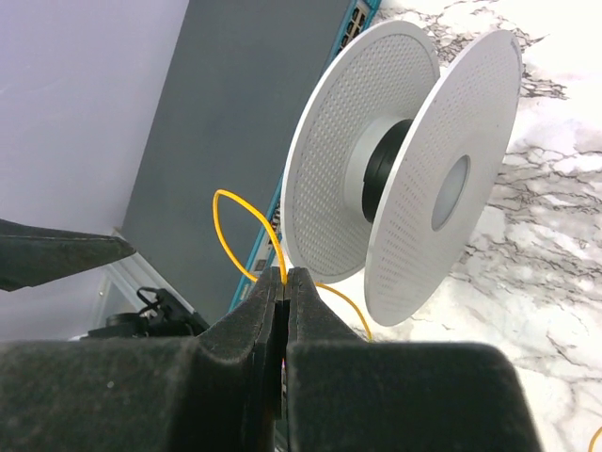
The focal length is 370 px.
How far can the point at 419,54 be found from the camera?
0.27m

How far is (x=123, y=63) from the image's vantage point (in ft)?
1.95

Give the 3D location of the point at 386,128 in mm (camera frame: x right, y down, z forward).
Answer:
(55, -67, 248)

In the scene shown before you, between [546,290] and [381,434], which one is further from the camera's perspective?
[546,290]

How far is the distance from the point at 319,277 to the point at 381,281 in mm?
81

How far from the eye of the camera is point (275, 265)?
47.5cm

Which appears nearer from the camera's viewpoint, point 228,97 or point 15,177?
point 228,97

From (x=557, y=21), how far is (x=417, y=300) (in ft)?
0.85

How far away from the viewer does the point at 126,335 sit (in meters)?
0.47

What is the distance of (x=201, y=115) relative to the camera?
1.655ft

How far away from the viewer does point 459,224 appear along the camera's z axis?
28.9 centimetres

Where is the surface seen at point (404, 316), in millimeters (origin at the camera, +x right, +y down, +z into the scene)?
(75, 65, 271)

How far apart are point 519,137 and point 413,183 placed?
189 millimetres

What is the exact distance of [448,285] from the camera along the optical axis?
345 mm

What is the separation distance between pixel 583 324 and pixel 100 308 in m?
0.78

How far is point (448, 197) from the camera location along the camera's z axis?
10.28 inches

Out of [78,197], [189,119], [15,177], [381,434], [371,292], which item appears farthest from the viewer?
[78,197]

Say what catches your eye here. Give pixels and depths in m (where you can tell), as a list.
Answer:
- spool (404,160): 0.171 m
- cable (277,243)
